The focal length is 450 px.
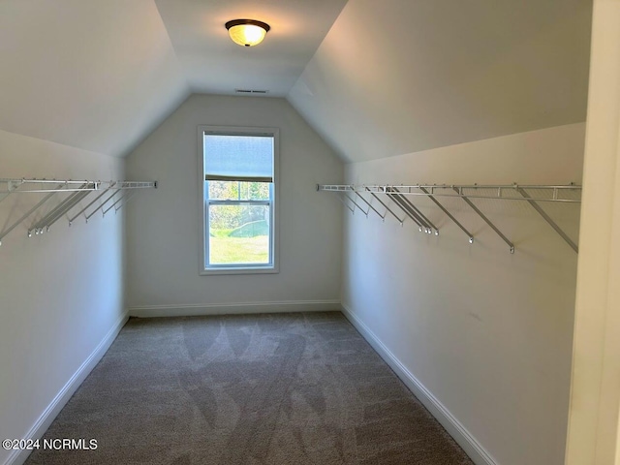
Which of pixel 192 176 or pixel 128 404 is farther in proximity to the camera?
pixel 192 176

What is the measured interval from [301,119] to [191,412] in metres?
3.13

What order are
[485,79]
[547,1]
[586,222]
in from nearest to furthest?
1. [586,222]
2. [547,1]
3. [485,79]

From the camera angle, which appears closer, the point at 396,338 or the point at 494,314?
the point at 494,314

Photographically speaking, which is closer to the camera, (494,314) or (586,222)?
(586,222)

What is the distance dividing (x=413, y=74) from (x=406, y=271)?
1.46 meters

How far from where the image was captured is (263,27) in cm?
259

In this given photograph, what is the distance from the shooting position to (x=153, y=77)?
10.4ft

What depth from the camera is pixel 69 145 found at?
2916 millimetres

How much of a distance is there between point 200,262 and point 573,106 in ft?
12.9

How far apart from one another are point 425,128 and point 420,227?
2.17 ft

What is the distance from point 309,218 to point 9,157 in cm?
316

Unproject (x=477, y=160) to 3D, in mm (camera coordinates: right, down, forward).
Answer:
(854, -369, 2283)

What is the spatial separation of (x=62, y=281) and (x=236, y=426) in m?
1.43

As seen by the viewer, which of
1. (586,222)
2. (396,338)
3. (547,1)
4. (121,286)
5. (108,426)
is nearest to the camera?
(586,222)

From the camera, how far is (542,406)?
1.84 metres

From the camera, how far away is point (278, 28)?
8.70 ft

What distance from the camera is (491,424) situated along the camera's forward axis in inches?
86.3

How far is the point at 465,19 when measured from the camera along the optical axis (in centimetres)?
167

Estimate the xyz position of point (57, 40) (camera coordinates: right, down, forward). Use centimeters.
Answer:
(-102, -78, 181)

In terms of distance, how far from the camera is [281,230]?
4906 millimetres

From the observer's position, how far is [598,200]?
17.9 inches

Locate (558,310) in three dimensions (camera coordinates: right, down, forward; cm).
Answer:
(97, 31, 175)
